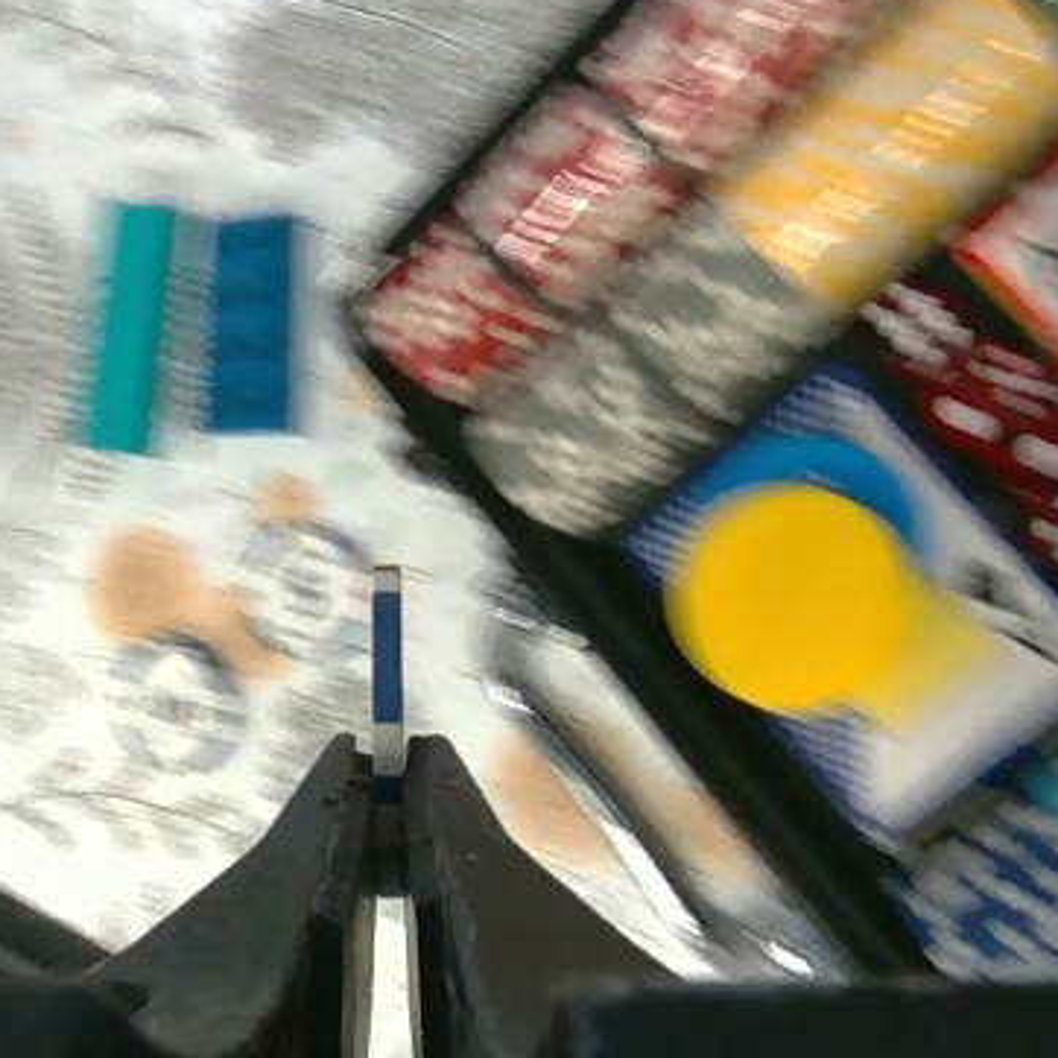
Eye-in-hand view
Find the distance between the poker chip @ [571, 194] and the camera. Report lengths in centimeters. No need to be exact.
29cm.
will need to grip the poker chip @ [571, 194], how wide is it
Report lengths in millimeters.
40mm.
